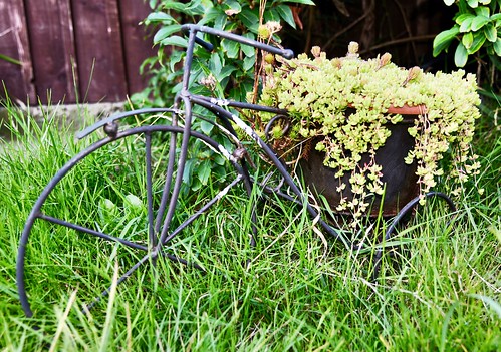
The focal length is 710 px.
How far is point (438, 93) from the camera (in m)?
1.103
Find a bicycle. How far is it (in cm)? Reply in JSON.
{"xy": [173, 171], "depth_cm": 114.0}
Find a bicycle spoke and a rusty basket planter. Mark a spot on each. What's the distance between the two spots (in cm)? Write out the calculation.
Bicycle spoke: pixel (150, 190), depth ≈ 105.5 cm
Rusty basket planter: pixel (384, 157), depth ≈ 113.0 cm
Gap across the image ≈ 36.7 cm
Depth gap = 113.0 - 105.5 = 7.5 cm
Distance = √(gap across the image² + depth gap²) = √(36.7² + 7.5²) = 37.5 cm
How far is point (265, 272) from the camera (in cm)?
110.4
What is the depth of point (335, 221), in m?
1.169
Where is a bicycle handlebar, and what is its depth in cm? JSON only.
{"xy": [234, 38], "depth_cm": 102.6}
